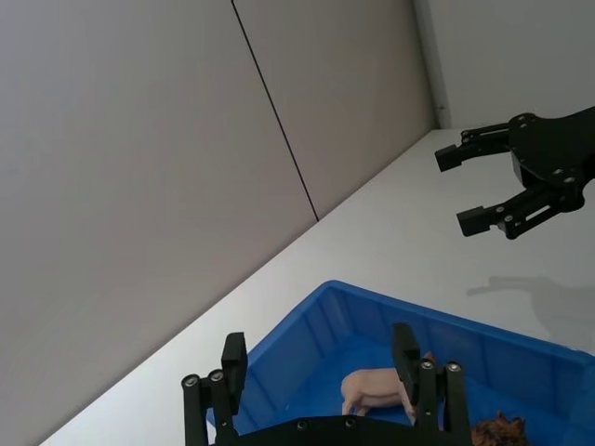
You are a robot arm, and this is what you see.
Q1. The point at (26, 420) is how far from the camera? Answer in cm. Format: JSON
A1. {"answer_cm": 42.1}

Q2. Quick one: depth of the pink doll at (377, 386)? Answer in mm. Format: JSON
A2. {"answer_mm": 307}

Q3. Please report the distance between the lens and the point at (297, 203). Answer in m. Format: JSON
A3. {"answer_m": 0.651}

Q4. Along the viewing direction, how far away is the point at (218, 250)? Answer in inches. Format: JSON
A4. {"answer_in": 22.1}

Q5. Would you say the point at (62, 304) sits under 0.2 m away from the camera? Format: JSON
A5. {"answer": false}

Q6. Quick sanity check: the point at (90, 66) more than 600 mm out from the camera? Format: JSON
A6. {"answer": false}

